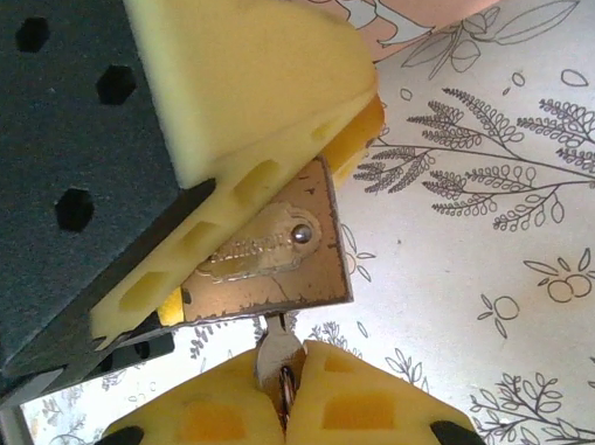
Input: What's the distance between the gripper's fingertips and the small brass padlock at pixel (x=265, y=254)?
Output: Something like 3.2 centimetres.
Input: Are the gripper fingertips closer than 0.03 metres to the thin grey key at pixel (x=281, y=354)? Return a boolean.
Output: True
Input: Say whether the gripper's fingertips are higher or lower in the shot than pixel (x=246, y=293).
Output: In the shot, the gripper's fingertips appear lower than pixel (x=246, y=293).
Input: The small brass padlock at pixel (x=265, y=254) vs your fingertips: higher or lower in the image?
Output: The small brass padlock at pixel (x=265, y=254) is higher in the image.
